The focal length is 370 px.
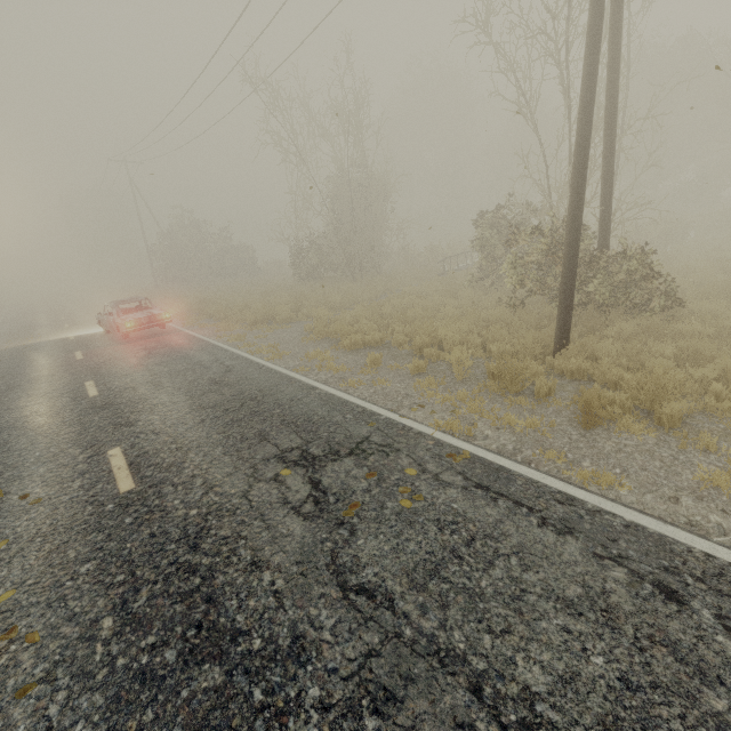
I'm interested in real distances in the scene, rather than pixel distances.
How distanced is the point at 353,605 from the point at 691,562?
277 centimetres

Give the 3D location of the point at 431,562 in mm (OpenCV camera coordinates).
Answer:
(577, 1731, 3211)

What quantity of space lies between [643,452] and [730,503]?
954 millimetres

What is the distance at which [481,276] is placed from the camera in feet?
54.1

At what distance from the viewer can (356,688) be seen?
238 centimetres

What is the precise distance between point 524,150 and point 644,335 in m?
35.0

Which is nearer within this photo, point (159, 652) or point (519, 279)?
point (159, 652)

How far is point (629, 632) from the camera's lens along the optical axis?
252cm

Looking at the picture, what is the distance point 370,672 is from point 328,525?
4.67 feet

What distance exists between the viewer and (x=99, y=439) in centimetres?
629

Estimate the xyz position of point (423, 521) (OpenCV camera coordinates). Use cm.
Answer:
(58, 157, 368)

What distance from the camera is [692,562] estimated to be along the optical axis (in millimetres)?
2980

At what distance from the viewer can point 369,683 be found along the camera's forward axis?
2393 mm

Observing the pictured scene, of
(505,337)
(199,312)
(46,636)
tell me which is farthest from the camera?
(199,312)

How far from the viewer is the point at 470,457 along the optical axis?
4633 mm

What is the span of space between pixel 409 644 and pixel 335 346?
8.38 metres

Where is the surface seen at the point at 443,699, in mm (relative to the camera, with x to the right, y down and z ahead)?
(485, 2069, 2264)

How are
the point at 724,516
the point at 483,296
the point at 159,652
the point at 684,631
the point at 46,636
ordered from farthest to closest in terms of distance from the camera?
1. the point at 483,296
2. the point at 724,516
3. the point at 46,636
4. the point at 159,652
5. the point at 684,631

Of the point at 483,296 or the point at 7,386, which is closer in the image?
the point at 7,386

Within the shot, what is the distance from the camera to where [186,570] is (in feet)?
11.3

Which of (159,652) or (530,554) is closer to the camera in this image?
(159,652)
